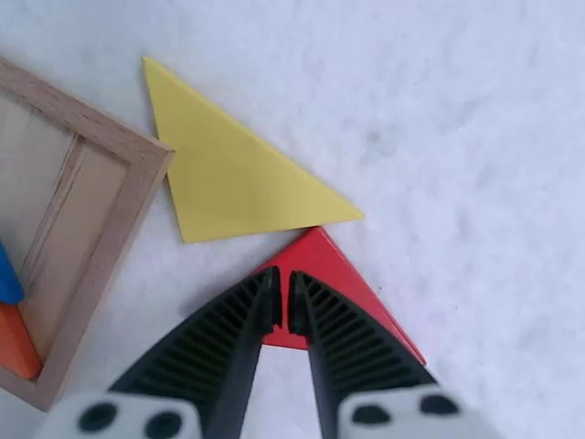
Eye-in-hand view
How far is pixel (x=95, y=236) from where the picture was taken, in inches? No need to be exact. Somewhere near 6 inches.
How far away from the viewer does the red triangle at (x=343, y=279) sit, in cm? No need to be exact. Roughly 16 centimetres from the viewpoint.
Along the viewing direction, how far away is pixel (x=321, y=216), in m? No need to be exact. Its depth is about 0.15 metres.
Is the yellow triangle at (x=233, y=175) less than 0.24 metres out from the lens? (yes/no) Yes.
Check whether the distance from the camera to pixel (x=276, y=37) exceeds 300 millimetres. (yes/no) No.
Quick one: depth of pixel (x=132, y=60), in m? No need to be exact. It's 0.15 metres away.
